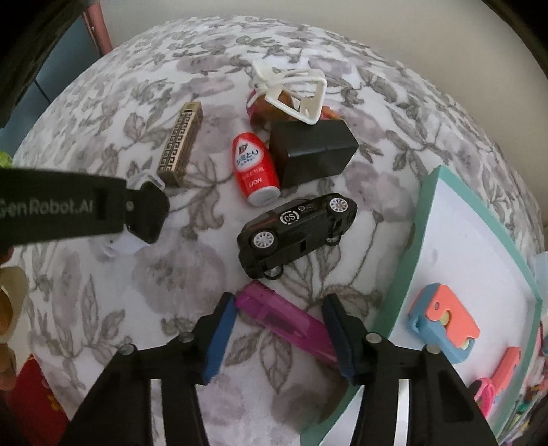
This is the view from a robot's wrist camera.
Relative to the camera, what is the 3D location of the orange-and-blue toy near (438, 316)? Give three values in metres along the axes x right, y down, z forward.
(0.104, 0.048, 0.101)
quick one: x, y, z of the purple clip from the camera in metres? axes x right, y down, z forward.
(-0.011, 0.033, 0.115)
Provide the 3D position vector of the black toy car in the camera's frame, axes x right, y down, z forward, in metres.
(0.008, -0.006, 0.107)
